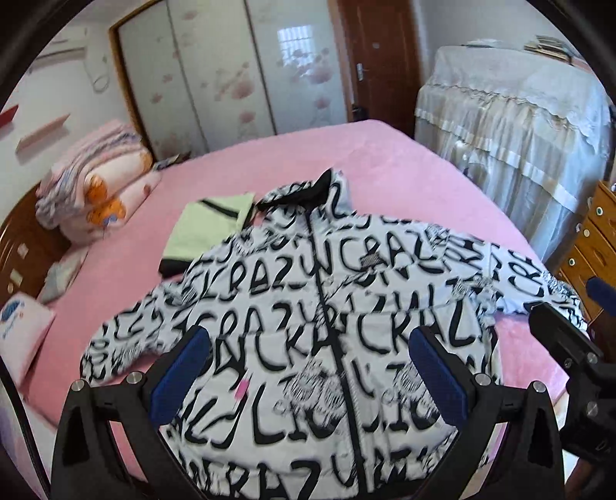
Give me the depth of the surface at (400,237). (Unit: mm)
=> The surface at (400,237) sits about 499 mm away.
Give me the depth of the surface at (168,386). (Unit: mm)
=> The surface at (168,386) sits about 65 mm away.
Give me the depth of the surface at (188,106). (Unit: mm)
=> The surface at (188,106) sits about 1660 mm away.
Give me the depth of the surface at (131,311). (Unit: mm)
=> The surface at (131,311) sits about 476 mm away.
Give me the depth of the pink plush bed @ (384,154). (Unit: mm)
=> The pink plush bed @ (384,154) sits about 877 mm away.
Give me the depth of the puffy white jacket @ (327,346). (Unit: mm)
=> The puffy white jacket @ (327,346) sits about 358 mm away.
